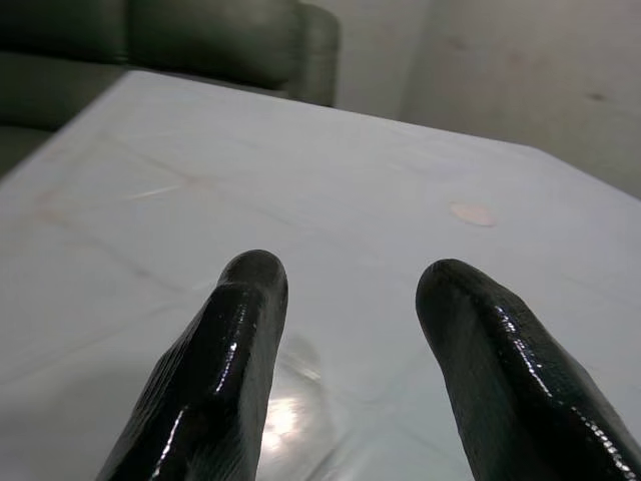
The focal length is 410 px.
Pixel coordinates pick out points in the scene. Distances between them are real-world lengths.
Kindly provide the distance between the point at (151, 281) and the point at (339, 412). Answer: about 117 mm
What's the depth of the point at (151, 281) in this frame? Answer: about 213 mm
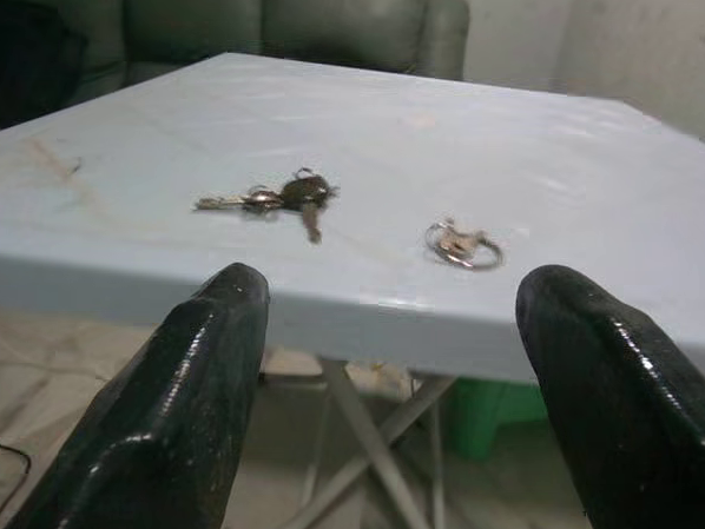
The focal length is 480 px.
Kindly provide the distance between the point at (551, 257) and the point at (59, 146). Answer: about 385 mm
What's the depth of the point at (551, 257) in this frame? Answer: about 292 mm
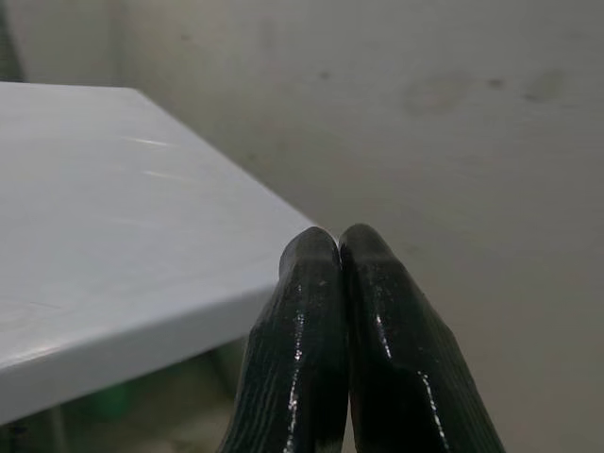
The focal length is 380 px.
Kindly provide the distance between the point at (255, 157) and the point at (232, 249). Answer: about 554 mm
What's the depth of the point at (139, 422) in this frame? Answer: about 840 mm
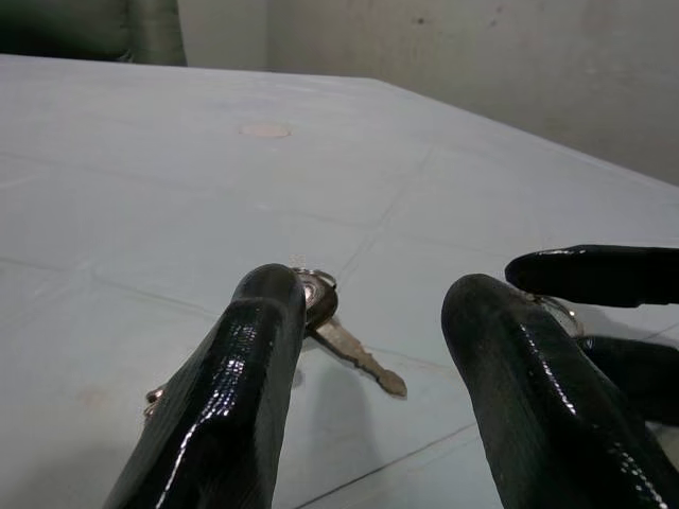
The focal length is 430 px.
Kindly provide the distance between the point at (535, 293) and the point at (413, 20). Answer: about 899 mm
What's the depth of the point at (413, 20) in this frame? Answer: about 949 mm
